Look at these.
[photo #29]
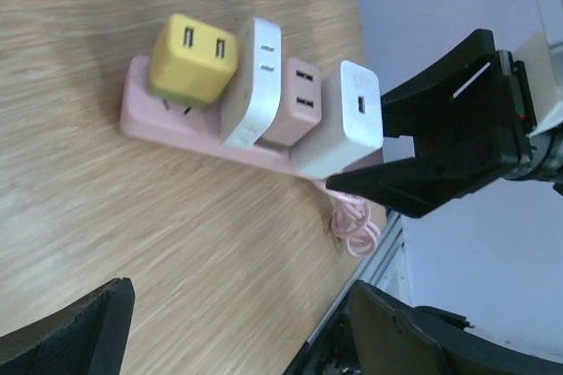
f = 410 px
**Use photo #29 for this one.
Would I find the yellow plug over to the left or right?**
Left.

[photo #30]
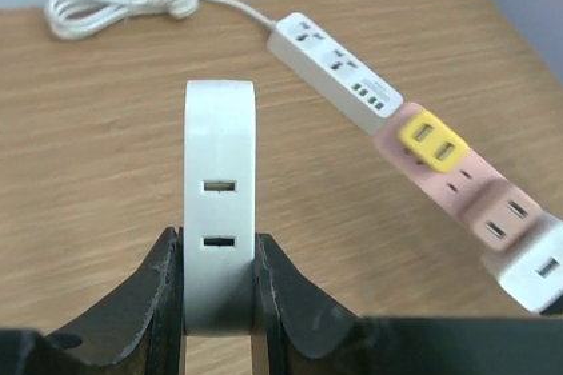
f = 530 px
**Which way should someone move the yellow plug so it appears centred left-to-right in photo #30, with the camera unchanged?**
Left.

